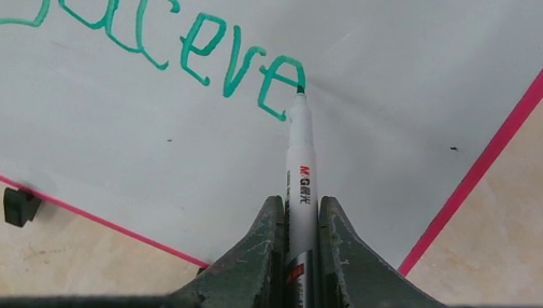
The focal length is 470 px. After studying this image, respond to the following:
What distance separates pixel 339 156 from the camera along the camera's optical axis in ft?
0.692

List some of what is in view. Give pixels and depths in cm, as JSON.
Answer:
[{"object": "white marker", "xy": [300, 162], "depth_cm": 13.4}]

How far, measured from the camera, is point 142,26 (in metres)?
0.203

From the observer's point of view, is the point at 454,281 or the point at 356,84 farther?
the point at 454,281

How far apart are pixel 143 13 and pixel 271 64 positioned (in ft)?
0.190

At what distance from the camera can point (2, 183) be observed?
37.8 cm

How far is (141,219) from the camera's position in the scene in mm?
318

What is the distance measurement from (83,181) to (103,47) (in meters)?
0.120

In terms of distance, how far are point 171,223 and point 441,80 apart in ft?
0.664

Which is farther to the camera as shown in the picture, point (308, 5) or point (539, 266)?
point (539, 266)

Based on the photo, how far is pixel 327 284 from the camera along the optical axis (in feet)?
0.260

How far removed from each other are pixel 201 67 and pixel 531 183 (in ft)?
0.865

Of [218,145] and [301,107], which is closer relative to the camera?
[301,107]

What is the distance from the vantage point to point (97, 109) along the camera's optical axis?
25.4cm

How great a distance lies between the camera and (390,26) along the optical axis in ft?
0.526

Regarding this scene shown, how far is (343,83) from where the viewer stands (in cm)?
18.3

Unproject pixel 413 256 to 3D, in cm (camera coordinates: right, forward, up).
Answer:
(7.4, 23.6, -5.3)

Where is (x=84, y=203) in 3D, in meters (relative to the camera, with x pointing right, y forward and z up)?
(-0.126, 0.331, -0.033)
